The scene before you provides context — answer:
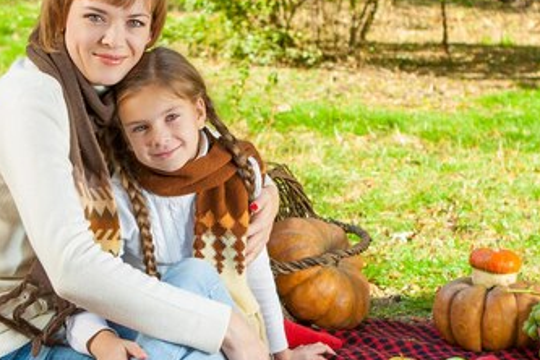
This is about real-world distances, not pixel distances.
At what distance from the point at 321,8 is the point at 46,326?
893 cm

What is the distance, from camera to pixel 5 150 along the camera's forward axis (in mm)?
3620

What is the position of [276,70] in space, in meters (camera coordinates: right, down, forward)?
(0.06, -1.01, 11.77)

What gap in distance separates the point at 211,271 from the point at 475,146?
530 centimetres

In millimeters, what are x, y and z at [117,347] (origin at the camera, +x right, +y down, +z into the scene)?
(-437, 481, 3629)

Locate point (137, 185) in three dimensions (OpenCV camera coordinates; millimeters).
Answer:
(-431, 18, 4125)

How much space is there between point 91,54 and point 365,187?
4146 mm

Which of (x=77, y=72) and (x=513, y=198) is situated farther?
(x=513, y=198)

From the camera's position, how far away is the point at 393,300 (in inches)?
235

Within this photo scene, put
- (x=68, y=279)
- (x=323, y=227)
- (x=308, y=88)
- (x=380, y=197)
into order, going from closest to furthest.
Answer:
(x=68, y=279)
(x=323, y=227)
(x=380, y=197)
(x=308, y=88)

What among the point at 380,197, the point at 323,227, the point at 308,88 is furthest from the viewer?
the point at 308,88

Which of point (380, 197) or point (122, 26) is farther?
point (380, 197)

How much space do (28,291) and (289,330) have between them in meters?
1.44

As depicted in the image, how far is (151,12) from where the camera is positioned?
395 centimetres

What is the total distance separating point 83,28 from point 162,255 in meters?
0.81

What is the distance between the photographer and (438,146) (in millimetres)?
8951

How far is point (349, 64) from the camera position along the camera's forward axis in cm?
1228

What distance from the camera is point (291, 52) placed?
12020 mm

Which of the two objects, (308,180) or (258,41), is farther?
(258,41)

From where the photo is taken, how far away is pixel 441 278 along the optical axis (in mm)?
6242

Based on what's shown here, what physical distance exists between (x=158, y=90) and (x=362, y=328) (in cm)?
189

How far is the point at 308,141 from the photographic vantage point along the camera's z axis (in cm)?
891

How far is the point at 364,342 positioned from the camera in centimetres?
521
